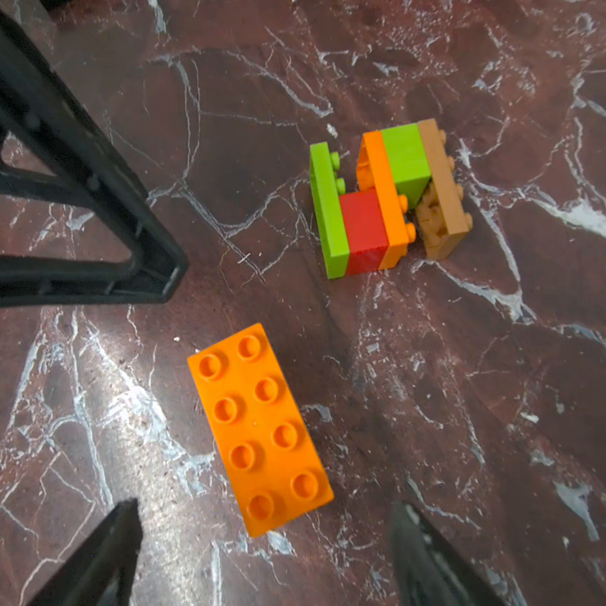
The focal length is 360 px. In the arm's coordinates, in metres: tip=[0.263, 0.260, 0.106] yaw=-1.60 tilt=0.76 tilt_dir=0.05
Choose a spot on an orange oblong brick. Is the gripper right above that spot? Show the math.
Orange oblong brick: at (260, 434)
Spot straight below the gripper: (268, 500)
Offset right in the picture ≈ -0.004 m
Offset up in the picture ≈ 0.019 m
Picture right, in the arm's axes = (cos(yaw), sin(yaw)) = (cos(-1.60), sin(-1.60)) = (-0.029, -1.000)
Picture up, in the arm's axes = (-sin(yaw), cos(yaw)) = (1.000, -0.029)
Move = offset right × picture right + offset up × picture up = -0.004 × (-0.029, -1.000) + 0.019 × (1.000, -0.029) = (0.019, 0.003) m
Target = tip + move = (0.263, 0.260) + (0.019, 0.003) = (0.282, 0.263) m
Distance to move = √(0.019² + 0.003²) = 0.019 m
Lined up (within 0.02 m)? 0.019 < 0.02, so yes
